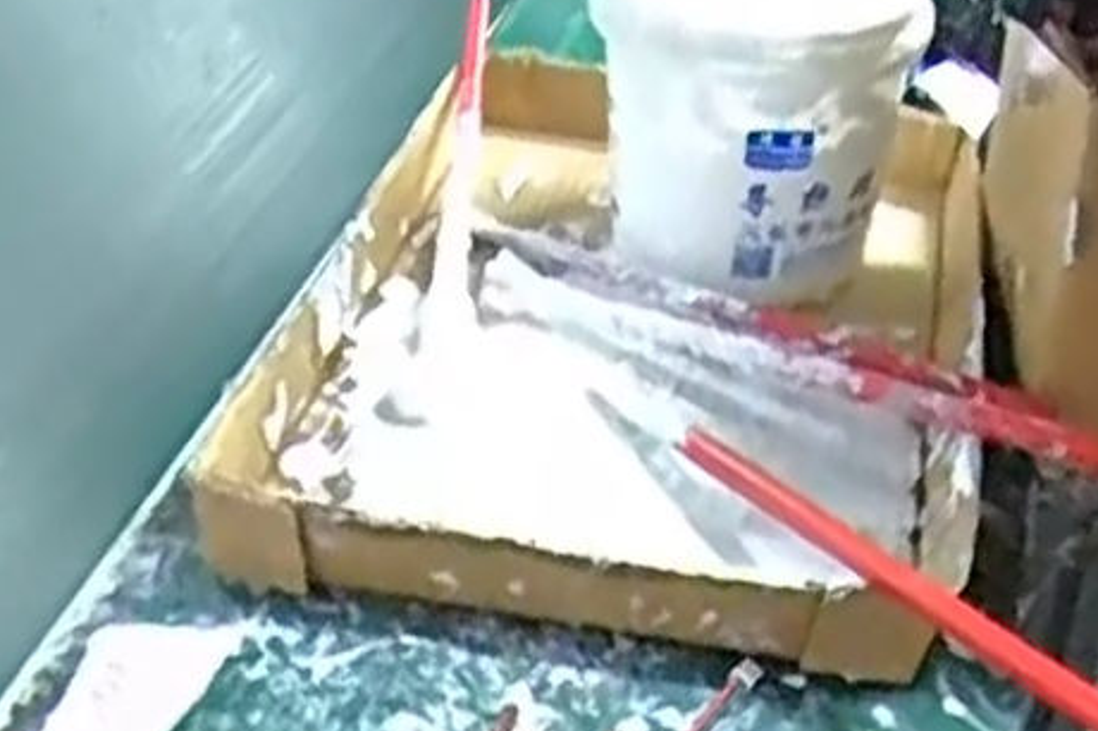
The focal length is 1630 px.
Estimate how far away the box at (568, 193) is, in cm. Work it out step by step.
Endpoints: (195, 455), (970, 569)
Actual span ≈ 28.9 cm
Span in pixels = √((970 - 195)² + (569 - 455)²) = 783 px
Depth = focal length × actual span / span in pixels = 1630 × 28.9 / 783 = 60.2 cm
